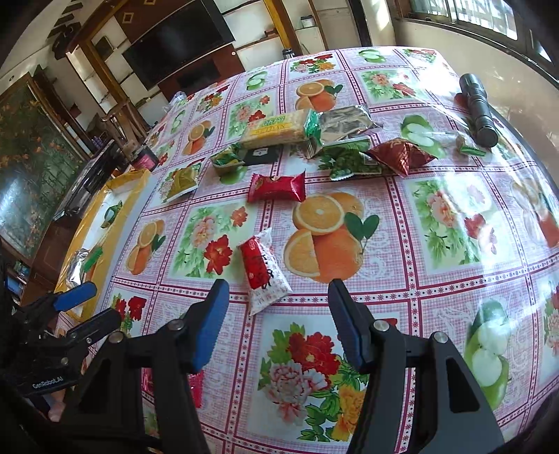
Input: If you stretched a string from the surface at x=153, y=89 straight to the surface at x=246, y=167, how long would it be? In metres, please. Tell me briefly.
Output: Measured in 3D, the distance from the surface at x=153, y=89 to the surface at x=246, y=167 is 2.790 m.
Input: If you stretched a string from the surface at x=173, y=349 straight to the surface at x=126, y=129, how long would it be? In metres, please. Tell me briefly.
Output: Measured in 3D, the distance from the surface at x=173, y=349 to the surface at x=126, y=129 is 1.770 m.
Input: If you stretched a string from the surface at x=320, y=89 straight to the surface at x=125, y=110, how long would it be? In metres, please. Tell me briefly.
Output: Measured in 3D, the distance from the surface at x=320, y=89 to the surface at x=125, y=110 is 1.680 m.
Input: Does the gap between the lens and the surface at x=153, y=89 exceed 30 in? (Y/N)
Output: Y.
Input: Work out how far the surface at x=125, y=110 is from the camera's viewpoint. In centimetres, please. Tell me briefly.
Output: The surface at x=125, y=110 sits 116.8 cm from the camera.
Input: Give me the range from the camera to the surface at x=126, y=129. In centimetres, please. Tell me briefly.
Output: The surface at x=126, y=129 lies at roughly 119.7 cm from the camera.
